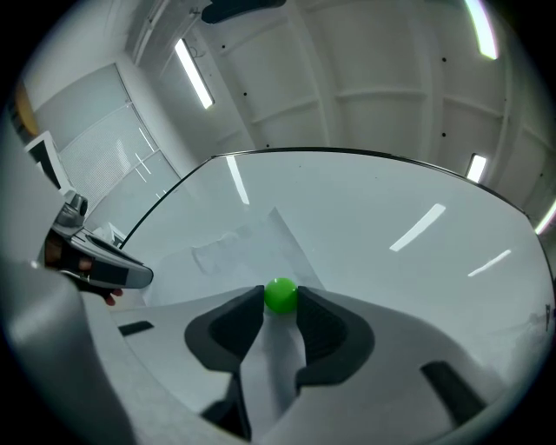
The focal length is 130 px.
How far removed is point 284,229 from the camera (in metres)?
0.152

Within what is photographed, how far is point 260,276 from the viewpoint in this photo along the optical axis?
118 millimetres

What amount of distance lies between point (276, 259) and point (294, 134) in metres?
2.777

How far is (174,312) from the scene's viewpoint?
0.109 m

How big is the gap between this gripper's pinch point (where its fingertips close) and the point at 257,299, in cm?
1.9

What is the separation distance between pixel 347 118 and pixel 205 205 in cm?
255.2

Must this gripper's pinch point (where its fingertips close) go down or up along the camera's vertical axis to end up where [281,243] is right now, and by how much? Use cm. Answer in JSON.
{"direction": "up", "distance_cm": 3.0}

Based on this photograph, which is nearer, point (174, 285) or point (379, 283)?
point (379, 283)

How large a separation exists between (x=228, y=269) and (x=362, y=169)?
26.3cm

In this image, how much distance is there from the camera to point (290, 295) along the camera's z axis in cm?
10.1

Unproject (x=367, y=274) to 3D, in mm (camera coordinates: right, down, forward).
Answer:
(76, 45, 97)

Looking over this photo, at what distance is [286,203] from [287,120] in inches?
105.13

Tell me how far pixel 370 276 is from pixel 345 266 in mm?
24

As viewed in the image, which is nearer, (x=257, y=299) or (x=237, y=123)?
(x=257, y=299)

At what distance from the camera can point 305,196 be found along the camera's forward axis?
7.20 inches

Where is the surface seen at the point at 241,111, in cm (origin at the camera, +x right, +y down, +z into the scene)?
(-75.2, -217.4, 208.2)

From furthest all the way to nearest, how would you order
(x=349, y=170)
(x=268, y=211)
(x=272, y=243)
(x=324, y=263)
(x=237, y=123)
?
(x=237, y=123), (x=349, y=170), (x=268, y=211), (x=272, y=243), (x=324, y=263)

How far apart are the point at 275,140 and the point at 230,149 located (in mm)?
1170

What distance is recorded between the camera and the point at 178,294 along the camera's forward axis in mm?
119

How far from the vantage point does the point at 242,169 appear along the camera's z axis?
303 millimetres

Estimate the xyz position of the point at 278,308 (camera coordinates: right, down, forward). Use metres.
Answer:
(-0.001, 0.076, 0.102)

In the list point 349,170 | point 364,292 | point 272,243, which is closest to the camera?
point 364,292

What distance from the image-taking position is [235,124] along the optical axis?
230.6cm

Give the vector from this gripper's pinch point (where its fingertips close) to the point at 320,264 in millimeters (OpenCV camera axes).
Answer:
(44, -14, 7)

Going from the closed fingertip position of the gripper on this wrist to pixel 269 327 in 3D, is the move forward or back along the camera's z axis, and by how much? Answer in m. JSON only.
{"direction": "back", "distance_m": 0.019}

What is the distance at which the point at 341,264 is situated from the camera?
0.109 m

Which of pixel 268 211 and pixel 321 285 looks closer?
pixel 321 285
